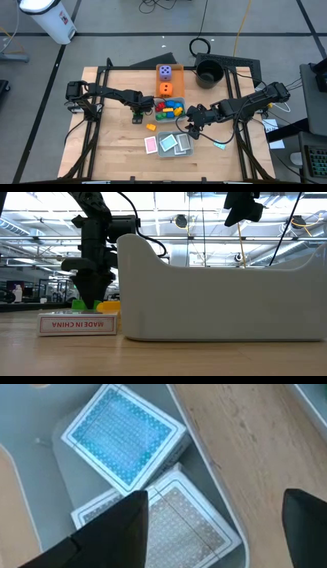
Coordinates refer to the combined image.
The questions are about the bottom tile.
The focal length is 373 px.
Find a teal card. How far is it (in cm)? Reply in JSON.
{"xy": [124, 438], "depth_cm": 28.2}
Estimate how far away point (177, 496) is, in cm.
23.7
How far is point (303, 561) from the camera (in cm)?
9.1
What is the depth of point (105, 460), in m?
0.279
